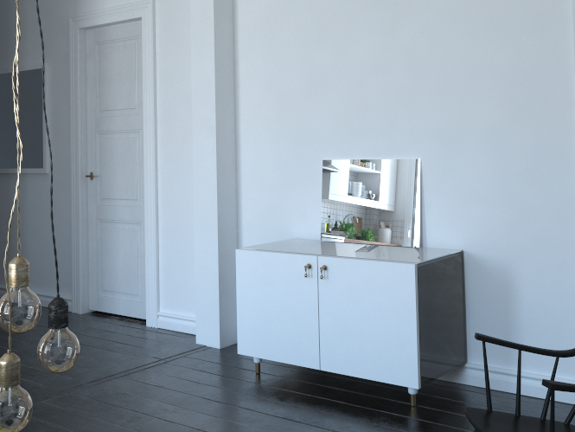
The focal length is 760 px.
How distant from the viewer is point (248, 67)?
513 cm

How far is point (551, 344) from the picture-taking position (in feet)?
13.2

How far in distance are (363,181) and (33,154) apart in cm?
345

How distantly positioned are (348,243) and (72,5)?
3059mm

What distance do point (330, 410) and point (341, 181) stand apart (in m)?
1.39

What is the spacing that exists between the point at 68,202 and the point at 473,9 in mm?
3883

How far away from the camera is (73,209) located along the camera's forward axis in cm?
642

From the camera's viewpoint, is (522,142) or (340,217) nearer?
(522,142)

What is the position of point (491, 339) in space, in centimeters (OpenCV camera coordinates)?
(73, 44, 278)

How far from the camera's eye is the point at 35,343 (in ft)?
18.1

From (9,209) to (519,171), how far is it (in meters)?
4.84

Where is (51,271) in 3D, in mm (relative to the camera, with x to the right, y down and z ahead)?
(-2025, 463, 6706)

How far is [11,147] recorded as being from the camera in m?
6.94

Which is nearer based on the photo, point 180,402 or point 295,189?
point 180,402

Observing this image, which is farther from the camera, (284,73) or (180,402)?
(284,73)

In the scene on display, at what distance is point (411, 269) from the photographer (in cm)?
385

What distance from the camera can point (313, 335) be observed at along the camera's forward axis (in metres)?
4.27

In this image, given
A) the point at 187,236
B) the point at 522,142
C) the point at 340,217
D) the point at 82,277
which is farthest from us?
the point at 82,277

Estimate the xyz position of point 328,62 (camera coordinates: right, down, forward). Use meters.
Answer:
(0.26, -0.96, 4.72)

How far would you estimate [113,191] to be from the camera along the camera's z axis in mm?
6200

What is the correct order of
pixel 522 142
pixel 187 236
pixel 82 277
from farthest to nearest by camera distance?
pixel 82 277, pixel 187 236, pixel 522 142

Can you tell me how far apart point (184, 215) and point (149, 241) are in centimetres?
41

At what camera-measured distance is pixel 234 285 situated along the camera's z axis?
17.4 feet
